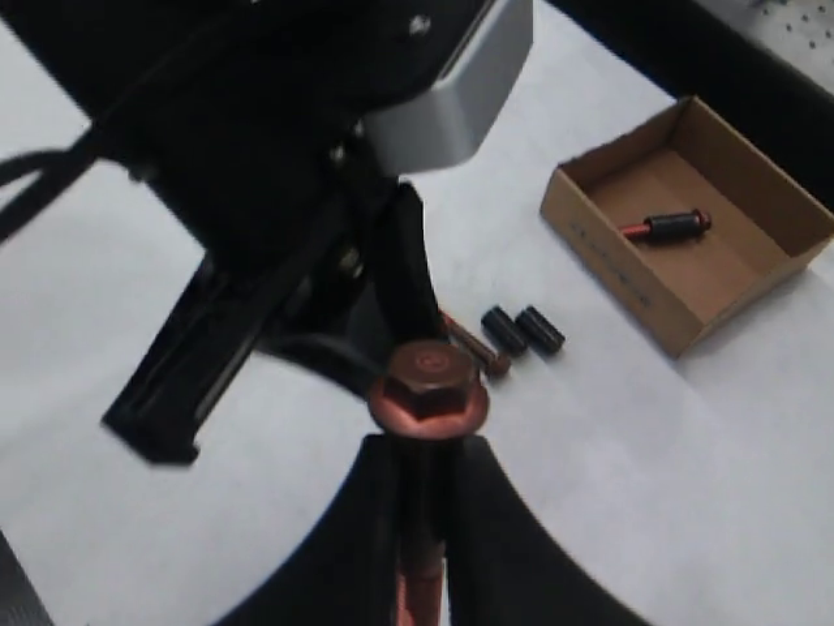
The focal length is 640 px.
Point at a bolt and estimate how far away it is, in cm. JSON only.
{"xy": [426, 390], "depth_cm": 9.6}
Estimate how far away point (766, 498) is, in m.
0.396
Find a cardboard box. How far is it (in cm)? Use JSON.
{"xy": [609, 261], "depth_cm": 45.6}
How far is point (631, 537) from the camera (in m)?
0.383
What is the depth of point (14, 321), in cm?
44.8
